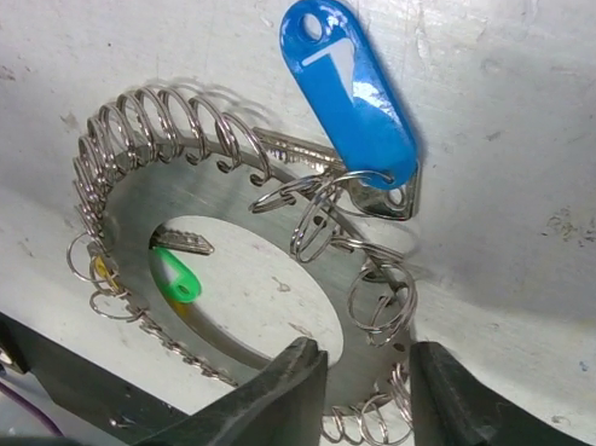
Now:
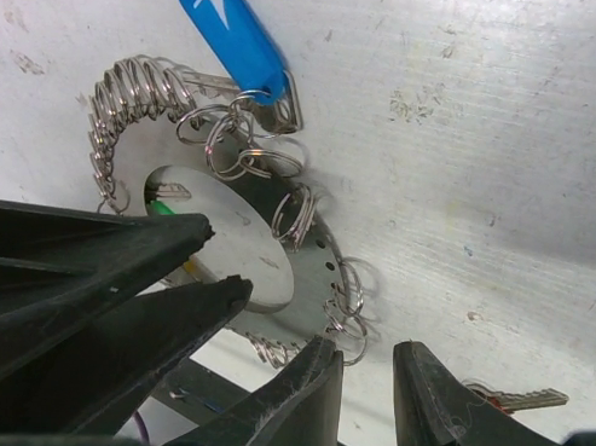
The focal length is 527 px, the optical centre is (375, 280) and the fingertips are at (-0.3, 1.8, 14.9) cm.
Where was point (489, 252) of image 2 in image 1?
out of view
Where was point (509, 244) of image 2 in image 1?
out of view
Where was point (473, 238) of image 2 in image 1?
[595, 357]
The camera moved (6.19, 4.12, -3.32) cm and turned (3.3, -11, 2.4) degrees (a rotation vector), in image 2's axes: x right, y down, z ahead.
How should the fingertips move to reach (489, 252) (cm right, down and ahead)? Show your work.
Same point in image 1: out of view, so can't triangulate
Estimated depth ≈ 17.0 cm
Right of the camera = (x − centre x) × depth ÷ focal length = (489 − 375) × 17.0 ÷ 527 = 3.7 cm
Down from the camera = (y − centre y) × depth ÷ focal length = (252 − 280) × 17.0 ÷ 527 = -0.9 cm
Offset = (right, down, depth) − fingertips = (3.7, -0.9, 17.0) − (-0.3, 1.8, 14.9) = (4.0, -2.7, 2.1) cm
Between the fingers? no
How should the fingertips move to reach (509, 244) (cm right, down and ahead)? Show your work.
Same point in image 1: out of view, so can't triangulate
Estimated depth ≈ 16.3 cm
Right of the camera = (x − centre x) × depth ÷ focal length = (509 − 375) × 16.3 ÷ 527 = 4.1 cm
Down from the camera = (y − centre y) × depth ÷ focal length = (244 − 280) × 16.3 ÷ 527 = -1.1 cm
Offset = (right, down, depth) − fingertips = (4.1, -1.1, 16.3) − (-0.3, 1.8, 14.9) = (4.4, -2.9, 1.4) cm
Between the fingers? no
